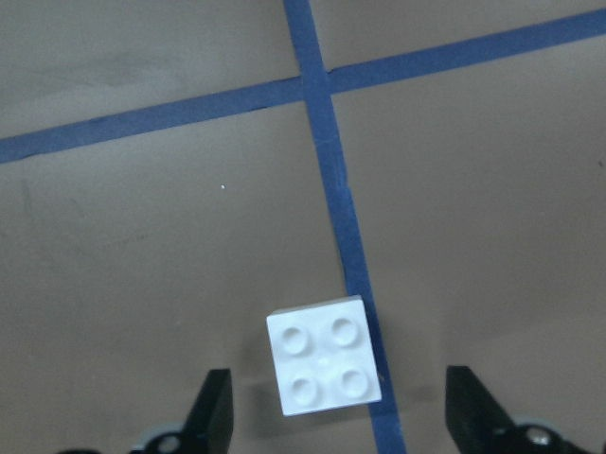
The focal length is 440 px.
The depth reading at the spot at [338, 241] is 16.2 centimetres.
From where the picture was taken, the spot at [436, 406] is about 15.4 centimetres away.
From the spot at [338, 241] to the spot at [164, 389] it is 8.4 centimetres.
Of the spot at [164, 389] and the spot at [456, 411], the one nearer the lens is the spot at [456, 411].
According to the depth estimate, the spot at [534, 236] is 15.7 centimetres from the camera.
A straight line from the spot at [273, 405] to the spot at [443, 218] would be 9.1 centimetres long.
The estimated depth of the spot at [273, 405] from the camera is 15.8 centimetres.
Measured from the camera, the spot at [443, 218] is 16.0 centimetres away.
